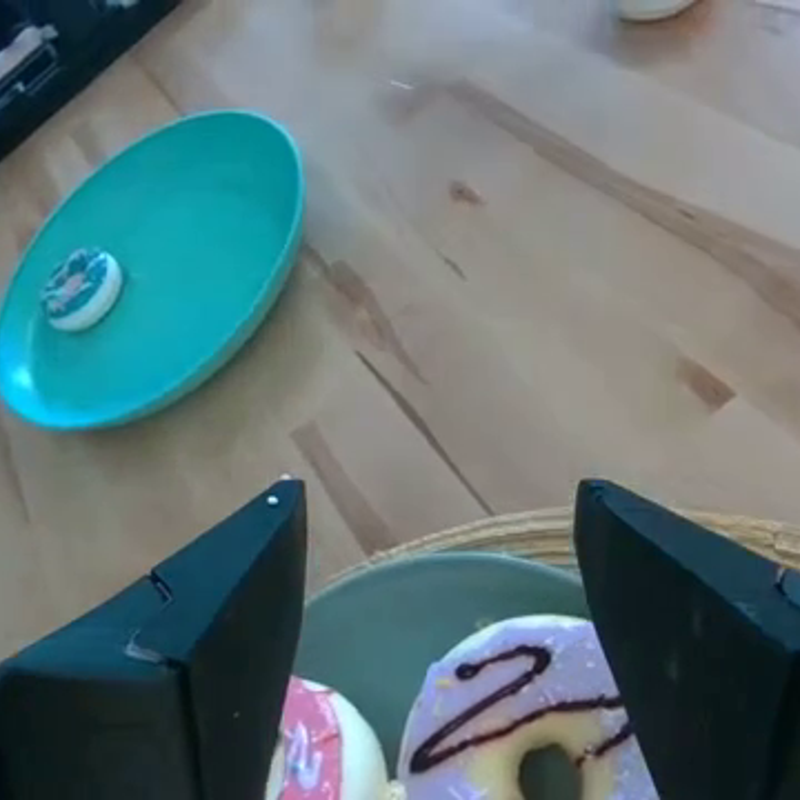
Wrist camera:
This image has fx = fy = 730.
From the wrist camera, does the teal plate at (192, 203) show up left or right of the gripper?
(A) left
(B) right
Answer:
A
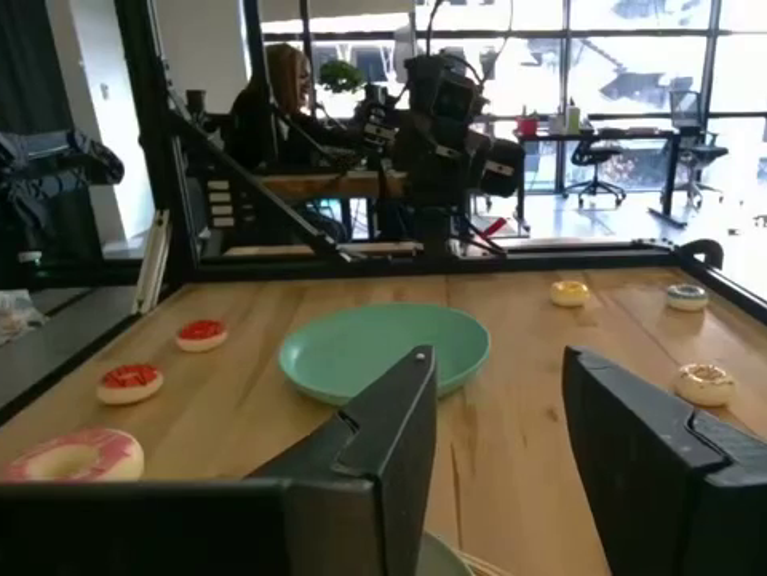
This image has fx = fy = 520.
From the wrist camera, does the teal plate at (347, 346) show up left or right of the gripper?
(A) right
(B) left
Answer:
B
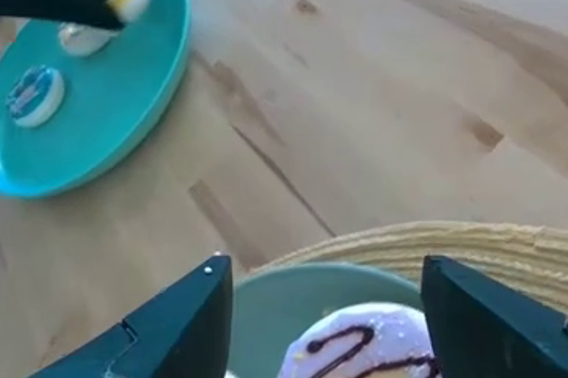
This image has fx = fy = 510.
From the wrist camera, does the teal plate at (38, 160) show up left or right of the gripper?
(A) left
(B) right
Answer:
A
